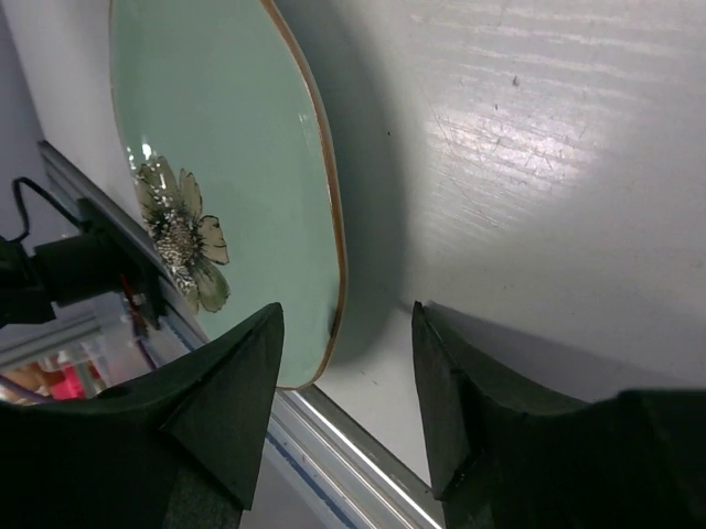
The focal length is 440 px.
> The mint-green plate located at (222, 118) would end up on which side, left or right, if the picture were turned through 360°?
left
> The mint-green plate located at (222, 118) would vanish from the frame earliest under a pan in which direction, right or left?
right
> Should a hand pushing the flower motif located at (190, 241) toward the gripper rest on its right side, camera's view?
no
